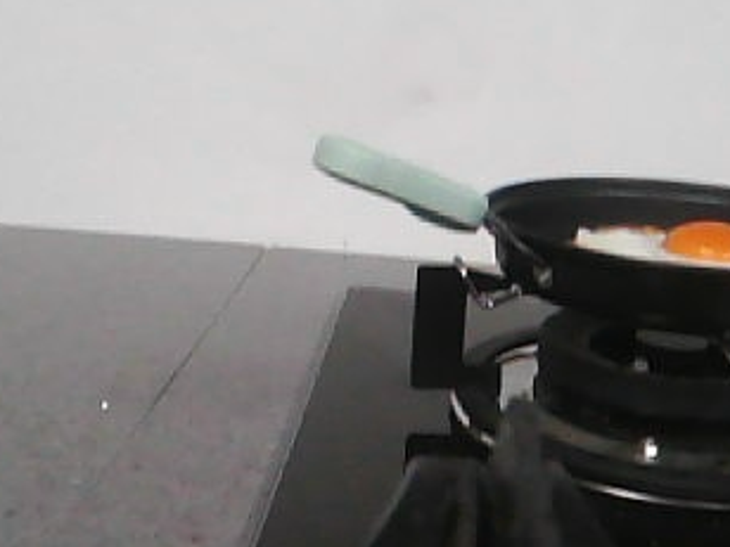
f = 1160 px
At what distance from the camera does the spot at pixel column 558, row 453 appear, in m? 0.414
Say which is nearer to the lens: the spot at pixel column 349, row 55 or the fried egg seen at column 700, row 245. fried egg seen at column 700, row 245
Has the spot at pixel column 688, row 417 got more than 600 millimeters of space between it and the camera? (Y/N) N.
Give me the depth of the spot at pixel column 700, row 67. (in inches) 27.4
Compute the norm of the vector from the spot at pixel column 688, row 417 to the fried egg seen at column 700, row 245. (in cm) 7.7
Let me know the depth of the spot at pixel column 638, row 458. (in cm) 41.5
